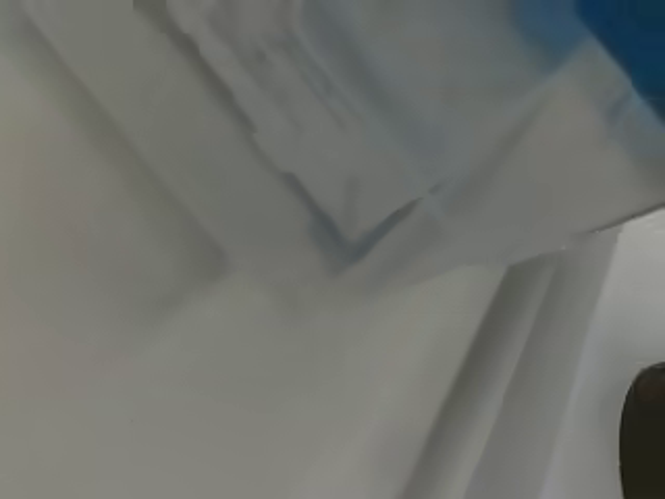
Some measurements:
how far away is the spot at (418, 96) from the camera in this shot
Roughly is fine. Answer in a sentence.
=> I'd say 23 centimeters.
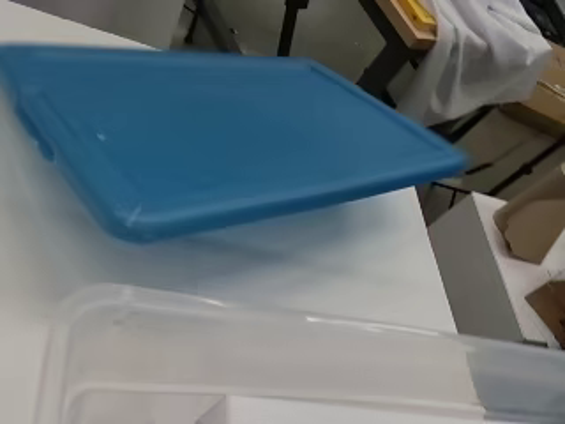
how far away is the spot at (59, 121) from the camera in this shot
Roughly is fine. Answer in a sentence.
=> I'd say 38 centimeters.
